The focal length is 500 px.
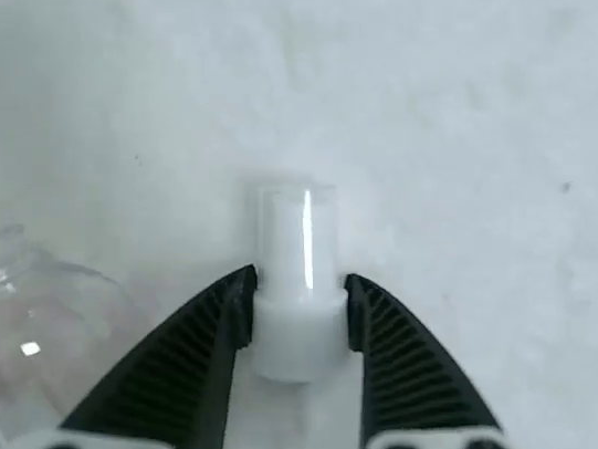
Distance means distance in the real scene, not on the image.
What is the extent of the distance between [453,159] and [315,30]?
0.179ft

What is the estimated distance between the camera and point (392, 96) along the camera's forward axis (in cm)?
14.4

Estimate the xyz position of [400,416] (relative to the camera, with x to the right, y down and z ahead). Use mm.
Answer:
(18, 34, 87)

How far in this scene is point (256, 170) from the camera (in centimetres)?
15.0

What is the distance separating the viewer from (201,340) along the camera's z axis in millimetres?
109

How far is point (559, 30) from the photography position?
0.449 ft

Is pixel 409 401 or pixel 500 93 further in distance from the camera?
pixel 500 93

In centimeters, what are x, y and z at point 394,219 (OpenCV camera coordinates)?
(2.8, -0.1, 14.6)

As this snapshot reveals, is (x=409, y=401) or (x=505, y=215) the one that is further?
(x=505, y=215)

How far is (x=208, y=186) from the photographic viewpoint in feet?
0.499

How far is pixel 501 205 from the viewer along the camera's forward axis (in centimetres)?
14.2

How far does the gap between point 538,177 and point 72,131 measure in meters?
0.139

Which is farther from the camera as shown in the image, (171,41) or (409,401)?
(171,41)

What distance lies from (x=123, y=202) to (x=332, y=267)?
0.226ft

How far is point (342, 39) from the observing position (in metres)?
0.144

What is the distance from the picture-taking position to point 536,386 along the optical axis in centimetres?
14.4

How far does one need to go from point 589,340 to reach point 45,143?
0.565 feet

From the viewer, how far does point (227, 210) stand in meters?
0.152

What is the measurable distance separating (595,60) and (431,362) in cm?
9.8

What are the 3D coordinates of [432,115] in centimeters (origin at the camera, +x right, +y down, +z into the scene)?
(3.8, -3.1, 14.3)
